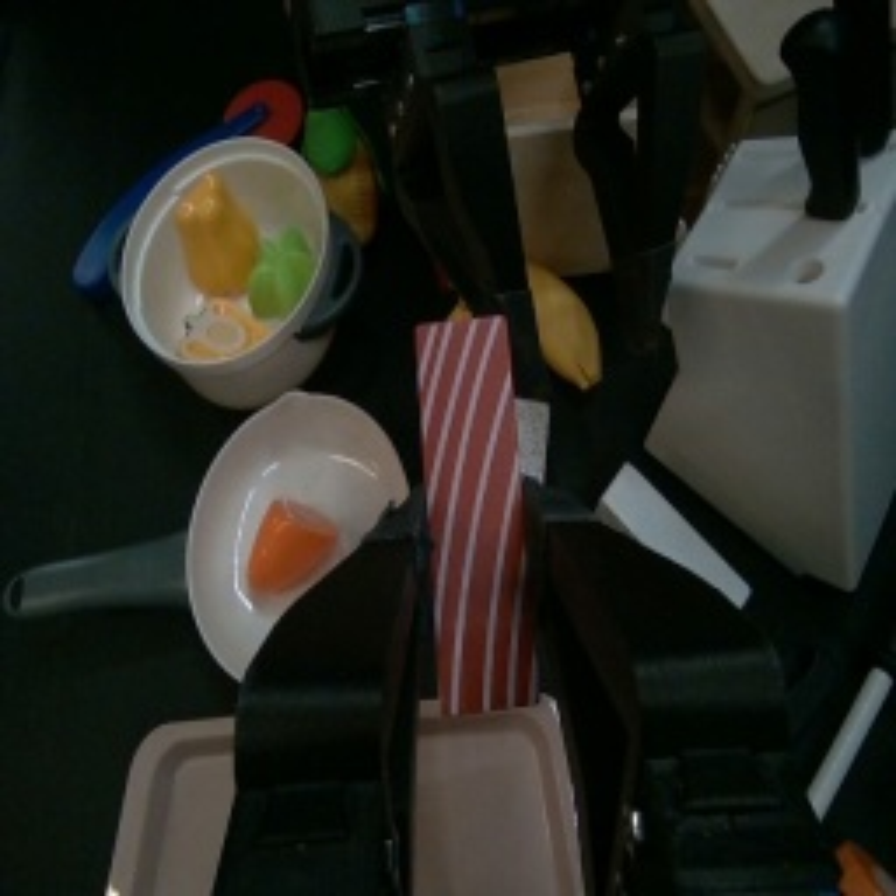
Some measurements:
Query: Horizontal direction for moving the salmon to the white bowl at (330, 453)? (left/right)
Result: left
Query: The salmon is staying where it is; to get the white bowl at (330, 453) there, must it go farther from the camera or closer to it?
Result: closer
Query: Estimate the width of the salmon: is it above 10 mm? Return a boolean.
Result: True
